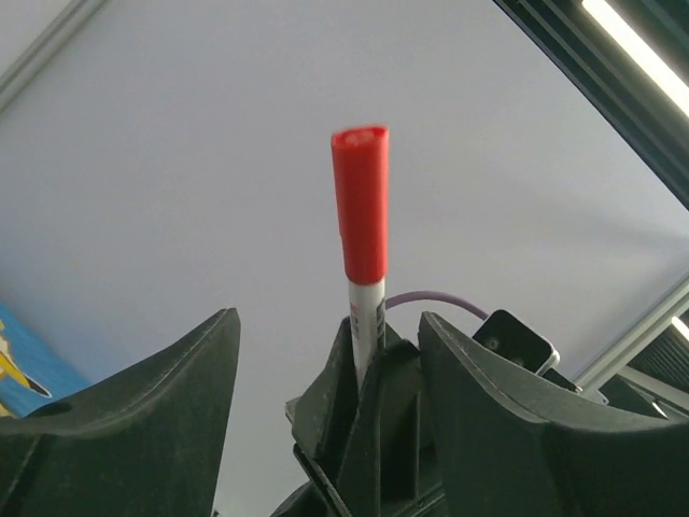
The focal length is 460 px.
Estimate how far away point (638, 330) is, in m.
0.752
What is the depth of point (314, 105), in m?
0.779
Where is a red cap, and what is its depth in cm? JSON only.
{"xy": [360, 144], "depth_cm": 9.2}
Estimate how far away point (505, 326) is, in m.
0.271
